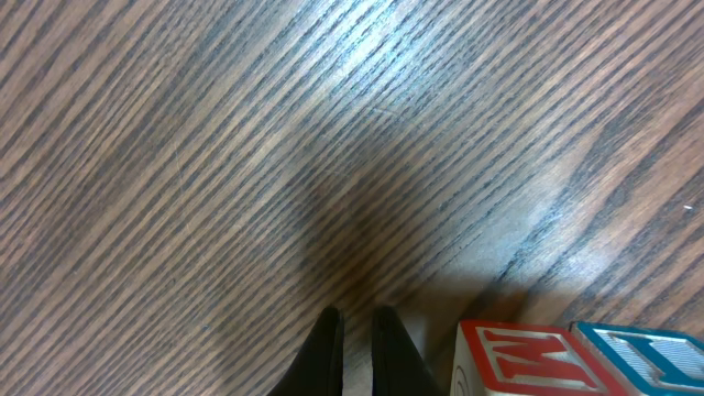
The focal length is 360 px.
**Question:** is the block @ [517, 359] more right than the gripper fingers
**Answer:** yes

